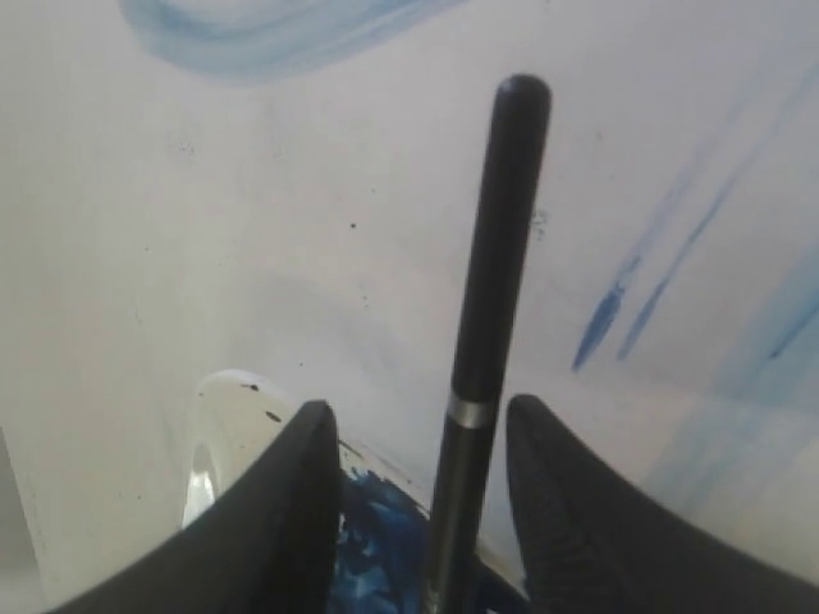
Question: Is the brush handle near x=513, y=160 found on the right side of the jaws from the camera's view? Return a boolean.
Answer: True

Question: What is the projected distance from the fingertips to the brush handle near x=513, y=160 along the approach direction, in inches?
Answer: 1.0

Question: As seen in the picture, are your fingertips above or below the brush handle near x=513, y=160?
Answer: Below

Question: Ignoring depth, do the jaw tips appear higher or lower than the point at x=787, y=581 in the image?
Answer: Higher

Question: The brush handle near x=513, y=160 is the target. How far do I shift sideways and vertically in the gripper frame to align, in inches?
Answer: 0.8 right / 2.0 up

